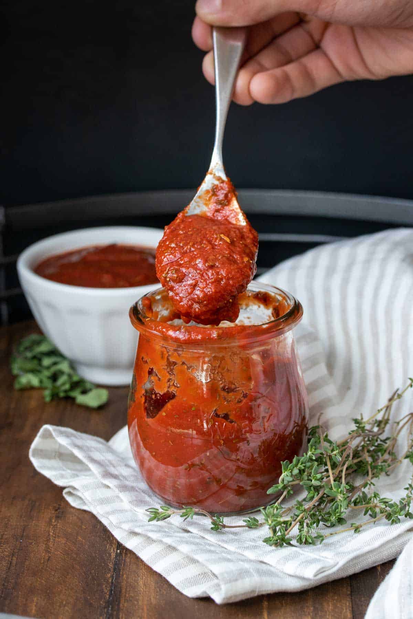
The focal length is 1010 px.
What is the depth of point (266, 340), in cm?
38.7
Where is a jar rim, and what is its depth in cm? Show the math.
Location: (218, 331)
Edge pixels: (136, 328), (301, 318)
Size in pixels = √((301 − 136)² + (328 − 318)²) = 165 px
Real size ≈ 6.2 cm
Distance from the camera = focal length × real size / size in pixels = 1010 × 6.2 / 165 = 38.0 cm
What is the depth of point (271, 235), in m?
0.606
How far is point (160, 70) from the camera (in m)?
0.590
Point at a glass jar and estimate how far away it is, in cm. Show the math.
Location: (216, 401)
Edge pixels: (203, 509), (250, 284)
Size in pixels = √((250 − 203)² + (509 − 284)²) = 230 px
Real size ≈ 8.8 cm
Distance from the camera = focal length × real size / size in pixels = 1010 × 8.8 / 230 = 38.6 cm
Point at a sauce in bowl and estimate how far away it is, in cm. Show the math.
Location: (101, 267)
Edge pixels: (33, 269), (154, 265)
Size in pixels = √((154 − 33)² + (269 − 265)²) = 121 px
Real size ≈ 6.2 cm
Distance from the camera = focal length × real size / size in pixels = 1010 × 6.2 / 121 = 51.8 cm
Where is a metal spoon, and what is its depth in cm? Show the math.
Location: (223, 99)
Edge pixels: (206, 213), (228, 29)
Size in pixels = √((228 − 206)² + (213 − 29)²) = 185 px
Real size ≈ 8.2 cm
Distance from the camera = focal length × real size / size in pixels = 1010 × 8.2 / 185 = 44.8 cm
